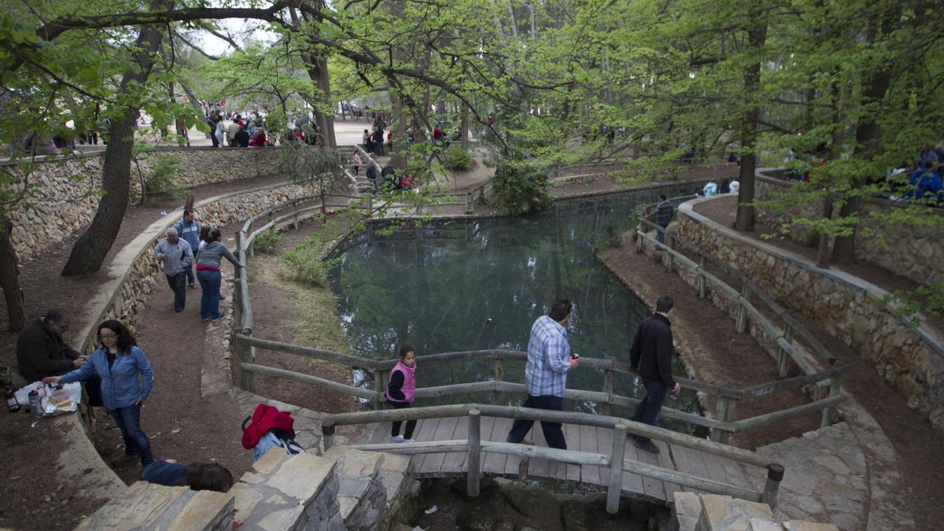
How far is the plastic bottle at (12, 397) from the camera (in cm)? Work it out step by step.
Opposite edges: (5, 383), (15, 412)
True span ~ 26.1 cm
Span in the image = sqrt((15 - 5)**2 + (412 - 383)**2) = 31 px
Focal length ~ 550 px
Distance = focal length * true span / span in the image = 550 * 26.1 / 31 = 463.1 cm
